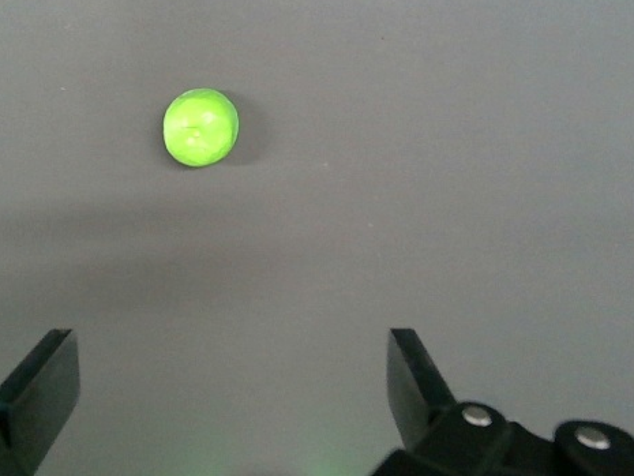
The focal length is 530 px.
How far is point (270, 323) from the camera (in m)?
0.620
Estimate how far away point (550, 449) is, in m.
0.101
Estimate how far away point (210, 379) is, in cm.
63.5
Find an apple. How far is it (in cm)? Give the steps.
Location: (201, 127)
Edges: (201, 89), (201, 167)
Size in pixels = 167 - 89 = 78 px
Actual size ≈ 7.6 cm
Distance = focal length × actual size / size in pixels = 530 × 7.6 / 78 = 51.6 cm
